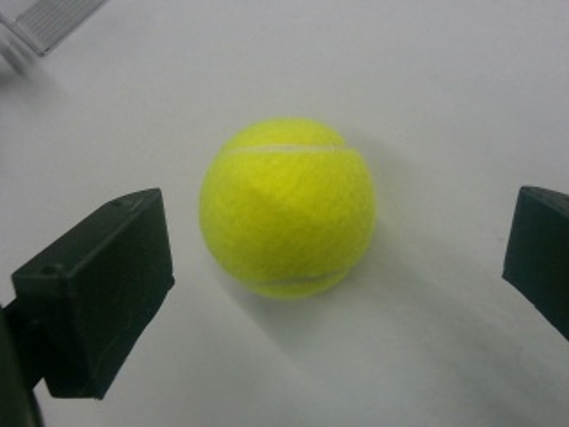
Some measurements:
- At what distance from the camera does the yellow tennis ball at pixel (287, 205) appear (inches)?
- 4.5 inches
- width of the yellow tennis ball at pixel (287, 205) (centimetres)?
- 6.0 centimetres
